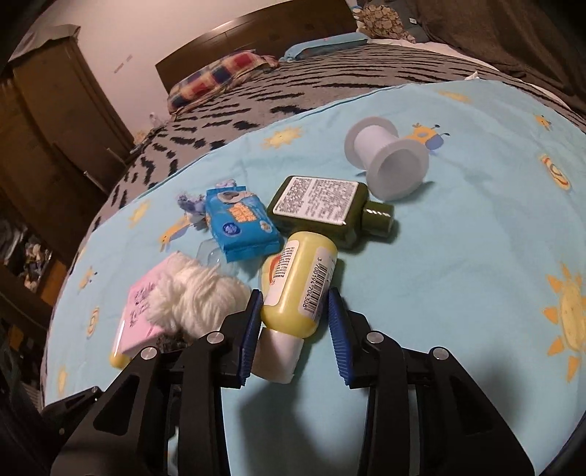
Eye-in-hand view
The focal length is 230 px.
Horizontally in the camera view, the space between the white spool and the yellow bottle @ (300, 286) lies on which side of the white spool, right or left?
[A] left [B] right
A

If you set aside whichever of the yellow bottle @ (300, 286) and the blue wipes packet @ (238, 223) is farther from the camera, is the blue wipes packet @ (238, 223) what remains?
[A] yes [B] no
B

Compared with the yellow bottle @ (300, 286), does the white spool have more room between it and the photo's top edge?
[A] yes [B] no
B

Which side of the photo is the white spool on, left or right?
[A] left [B] right
B

